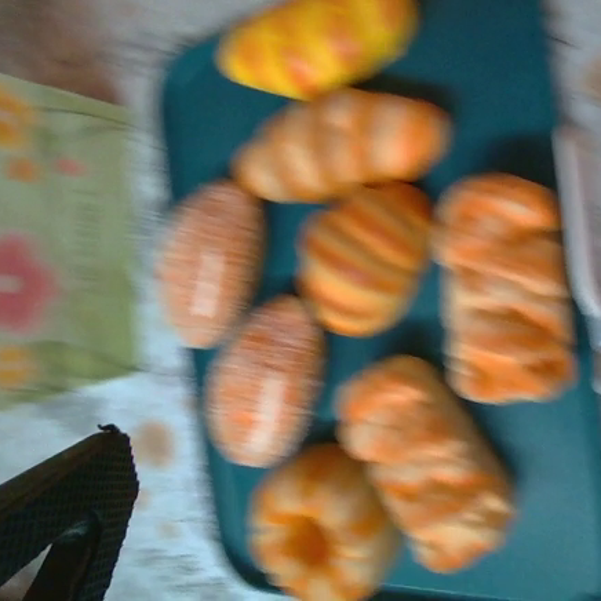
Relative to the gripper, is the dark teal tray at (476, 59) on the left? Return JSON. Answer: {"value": false}
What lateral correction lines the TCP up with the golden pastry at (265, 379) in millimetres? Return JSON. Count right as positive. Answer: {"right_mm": -65}
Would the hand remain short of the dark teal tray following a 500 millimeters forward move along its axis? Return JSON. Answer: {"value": false}
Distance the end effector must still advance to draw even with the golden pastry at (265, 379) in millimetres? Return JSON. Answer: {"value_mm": 174}
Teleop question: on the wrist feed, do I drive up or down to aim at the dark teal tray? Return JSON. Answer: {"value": "up"}
